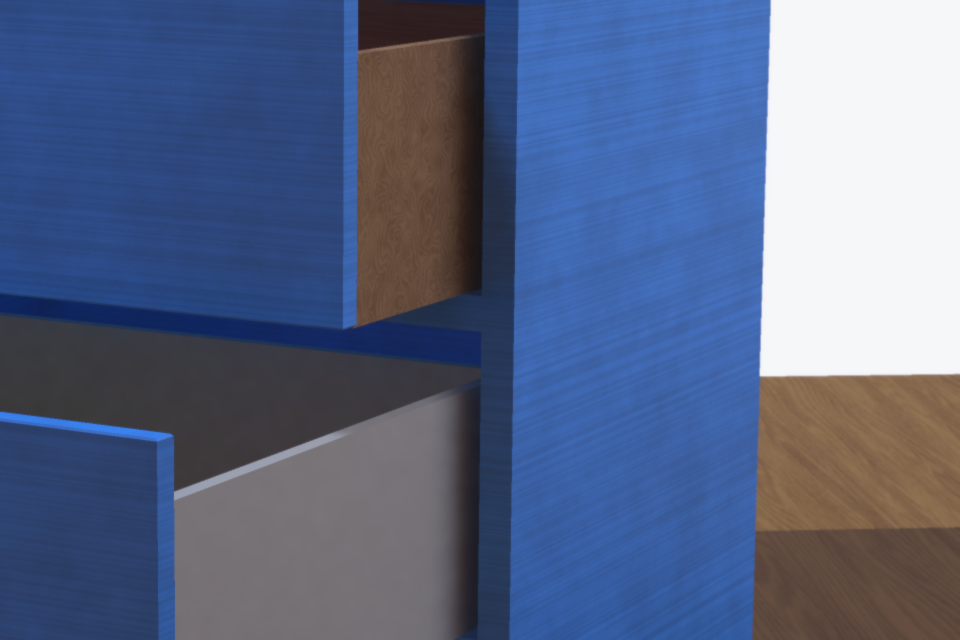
**What's the camera's distance to the surface at <811, 588>?**
2.18 m

**Distance from the surface at <712, 635> to the surface at <811, 588>?**
0.58 m

**please estimate depth for the surface at <393, 94>**
1.28 m

**Could you work out the distance between the surface at <743, 40> and the surface at <377, 116>?**
0.36 m

**How far is the surface at <743, 40> from me, looking through this camera?**
1.57 m

**The surface at <690, 622> vs the surface at <26, 567>: how much deeper into the scene is the first?**
0.41 m

**Which of the surface at <712, 635> or the surface at <377, 116> is the shorter distance from the camera?**
the surface at <377, 116>

